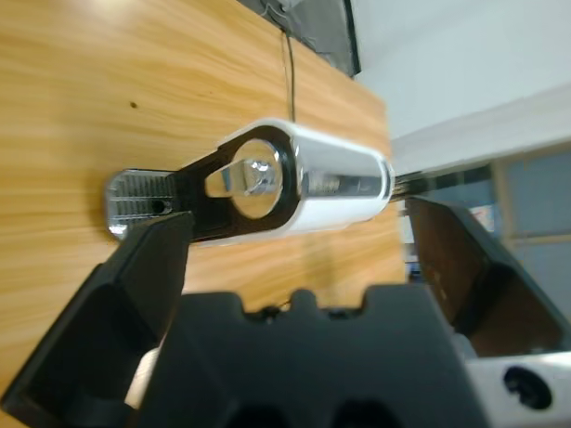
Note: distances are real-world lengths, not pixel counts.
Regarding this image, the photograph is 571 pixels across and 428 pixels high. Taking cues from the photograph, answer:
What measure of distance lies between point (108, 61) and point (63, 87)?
0.064 meters

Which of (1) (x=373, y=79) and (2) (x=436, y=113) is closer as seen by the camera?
(2) (x=436, y=113)

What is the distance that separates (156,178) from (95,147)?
0.066 meters

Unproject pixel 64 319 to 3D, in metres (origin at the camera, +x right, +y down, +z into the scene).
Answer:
(-0.051, 0.025, 0.063)

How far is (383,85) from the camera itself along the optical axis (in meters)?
2.506

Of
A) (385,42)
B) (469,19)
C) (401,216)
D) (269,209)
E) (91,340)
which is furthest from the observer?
(385,42)

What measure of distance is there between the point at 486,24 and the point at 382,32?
82.8 centimetres

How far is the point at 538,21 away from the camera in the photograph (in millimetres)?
1830

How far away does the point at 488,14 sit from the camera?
2.022 m

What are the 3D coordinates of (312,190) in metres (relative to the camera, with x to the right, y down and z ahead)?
(0.022, -0.018, 0.221)

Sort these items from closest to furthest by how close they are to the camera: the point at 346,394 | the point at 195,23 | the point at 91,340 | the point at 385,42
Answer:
the point at 346,394 → the point at 91,340 → the point at 195,23 → the point at 385,42

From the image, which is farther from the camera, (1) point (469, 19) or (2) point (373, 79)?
(2) point (373, 79)

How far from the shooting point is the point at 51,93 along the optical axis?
11.04 inches

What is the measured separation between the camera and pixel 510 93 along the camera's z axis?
75.53 inches

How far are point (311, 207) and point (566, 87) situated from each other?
8.094ft

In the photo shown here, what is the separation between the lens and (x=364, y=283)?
2.440 feet

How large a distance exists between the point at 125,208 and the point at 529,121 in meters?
2.470

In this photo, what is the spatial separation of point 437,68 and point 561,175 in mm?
1187

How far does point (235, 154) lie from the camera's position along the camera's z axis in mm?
259

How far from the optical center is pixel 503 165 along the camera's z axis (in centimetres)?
204.1

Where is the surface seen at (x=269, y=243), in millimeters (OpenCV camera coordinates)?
(-28, 52, 482)

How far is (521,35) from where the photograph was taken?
6.202 ft

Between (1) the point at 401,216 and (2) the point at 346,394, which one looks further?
(1) the point at 401,216
